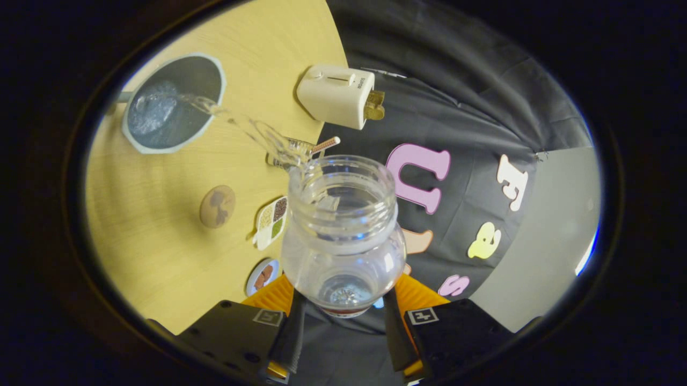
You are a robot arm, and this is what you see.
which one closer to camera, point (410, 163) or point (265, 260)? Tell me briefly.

Point (265, 260) is nearer the lens.

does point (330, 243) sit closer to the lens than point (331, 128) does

yes

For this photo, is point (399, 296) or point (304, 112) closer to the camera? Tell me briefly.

Closer: point (399, 296)

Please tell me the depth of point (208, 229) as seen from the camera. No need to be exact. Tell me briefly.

Close to 23 centimetres.

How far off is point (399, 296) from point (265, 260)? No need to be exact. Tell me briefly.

It comes to 51 centimetres.

